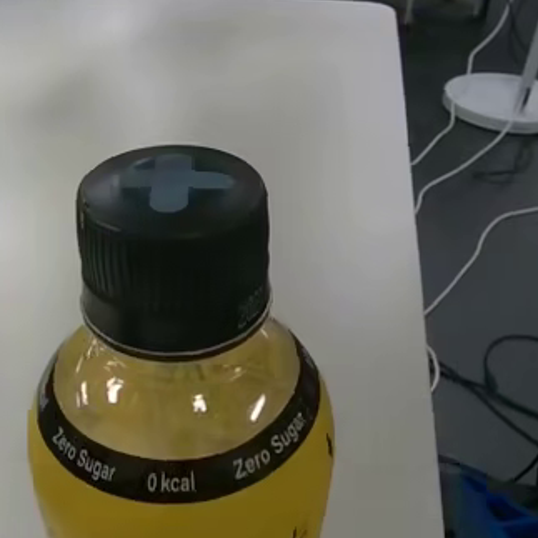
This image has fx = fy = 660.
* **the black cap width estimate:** 1.2 in
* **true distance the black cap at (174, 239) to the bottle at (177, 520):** 1.9 in
